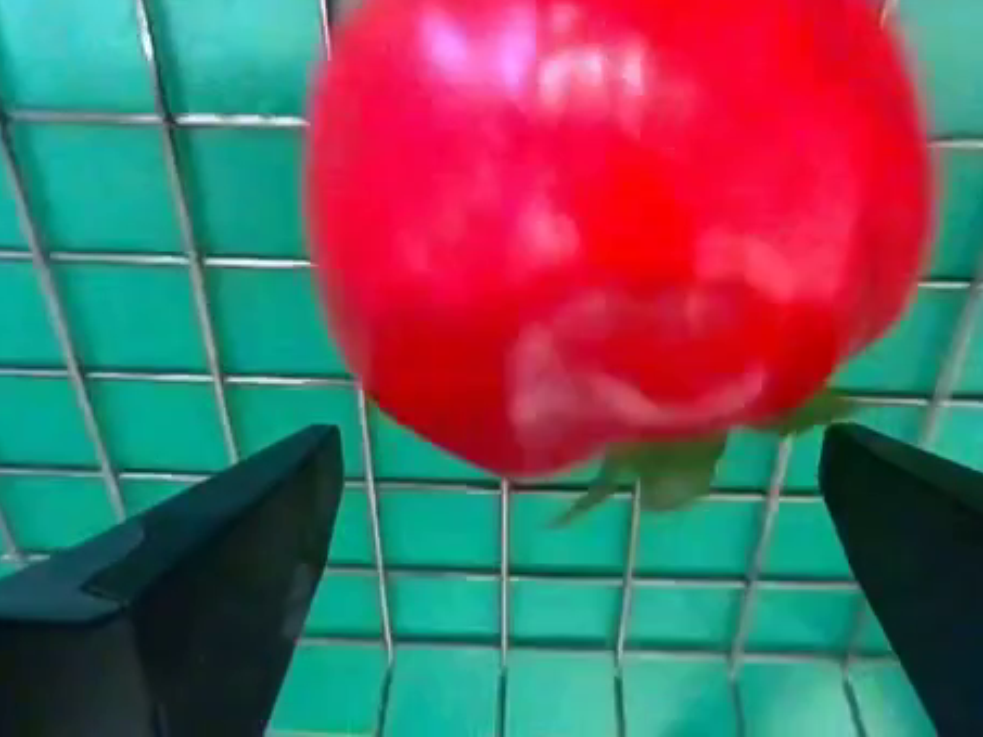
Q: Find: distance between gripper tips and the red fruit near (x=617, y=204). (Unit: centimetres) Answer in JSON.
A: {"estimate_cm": 4.7}
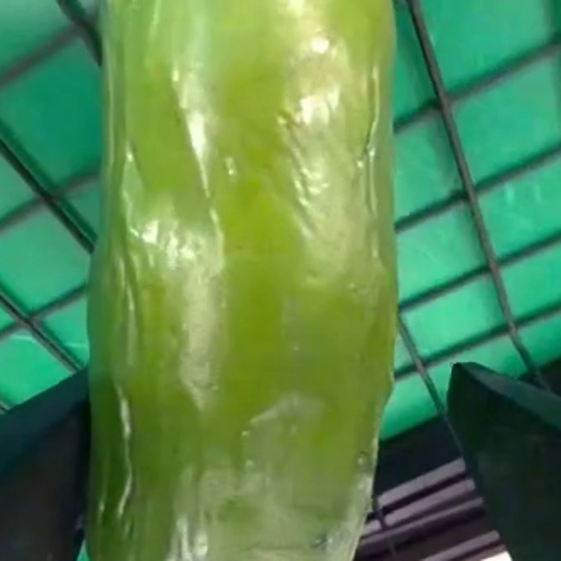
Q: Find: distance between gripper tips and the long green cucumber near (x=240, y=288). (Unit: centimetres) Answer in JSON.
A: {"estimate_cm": 4.1}
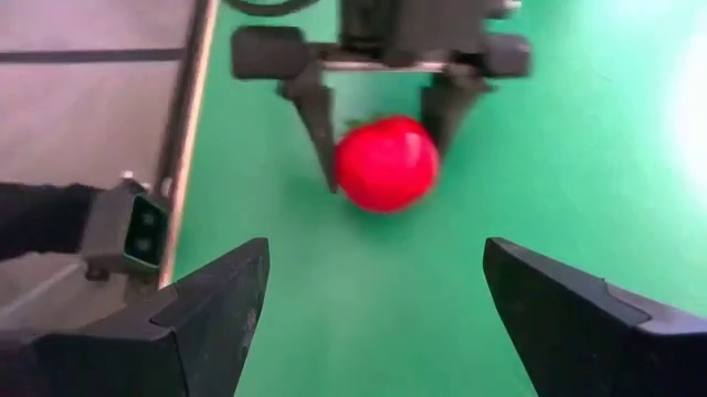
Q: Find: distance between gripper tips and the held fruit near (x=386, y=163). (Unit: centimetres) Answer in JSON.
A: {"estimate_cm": 11.6}
